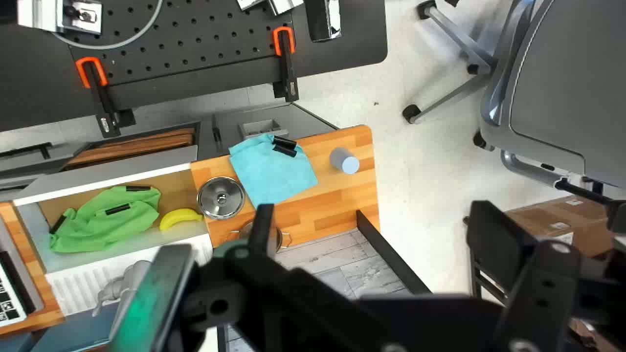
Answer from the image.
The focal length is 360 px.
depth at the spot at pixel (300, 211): 790 millimetres
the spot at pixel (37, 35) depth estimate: 500 millimetres
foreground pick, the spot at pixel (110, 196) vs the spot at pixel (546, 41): the spot at pixel (110, 196)
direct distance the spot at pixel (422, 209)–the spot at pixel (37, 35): 1562 millimetres
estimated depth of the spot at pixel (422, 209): 1722 millimetres
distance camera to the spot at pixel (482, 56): 1315 millimetres
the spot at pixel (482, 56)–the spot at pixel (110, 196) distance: 1281 millimetres
